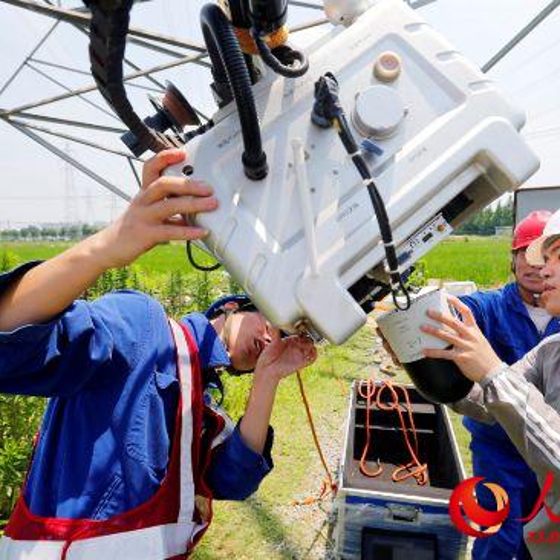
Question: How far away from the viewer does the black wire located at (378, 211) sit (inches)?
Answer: 28.5 in.

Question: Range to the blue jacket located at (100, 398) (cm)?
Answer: 87.3 cm.

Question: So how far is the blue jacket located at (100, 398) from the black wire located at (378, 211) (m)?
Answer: 0.565 m.

